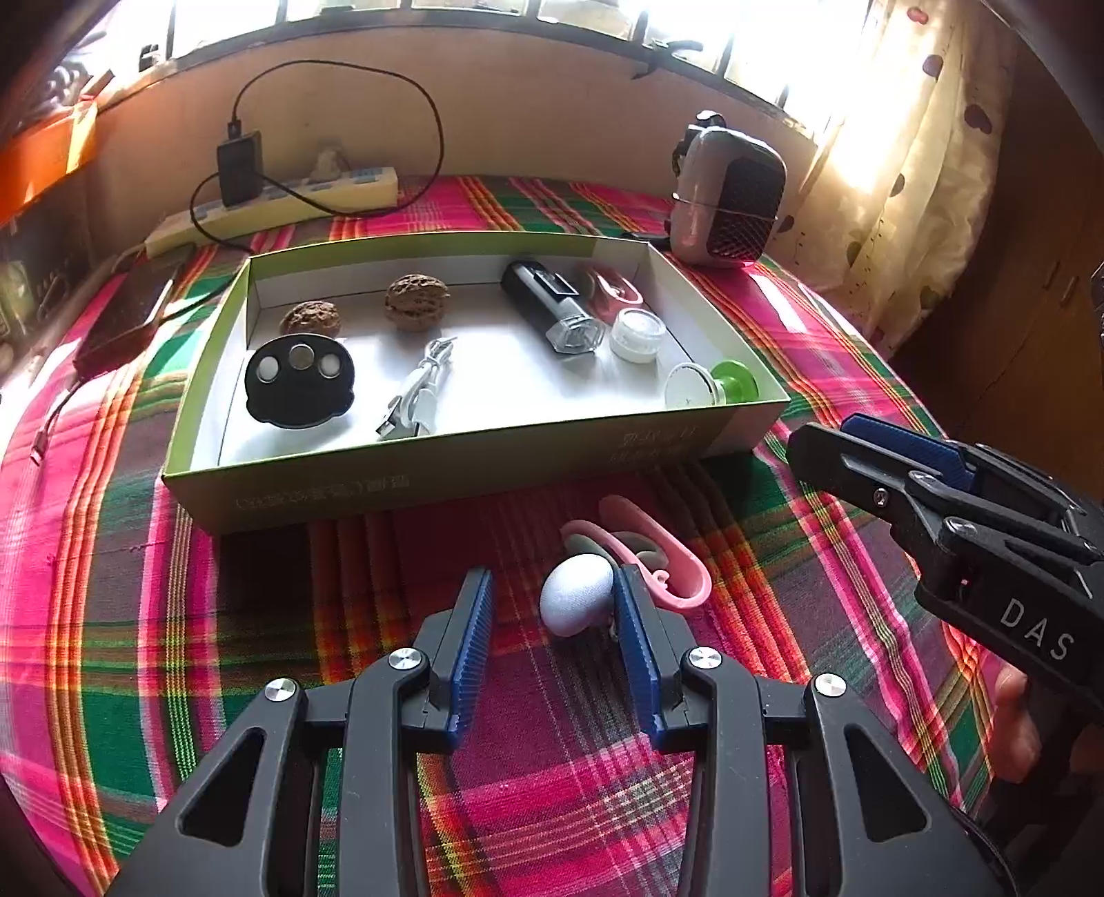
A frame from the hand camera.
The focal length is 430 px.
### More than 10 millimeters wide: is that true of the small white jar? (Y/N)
Y.

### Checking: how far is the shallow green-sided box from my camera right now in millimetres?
130 millimeters.

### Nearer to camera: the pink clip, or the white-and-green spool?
The white-and-green spool.

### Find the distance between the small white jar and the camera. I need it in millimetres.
201 millimeters.

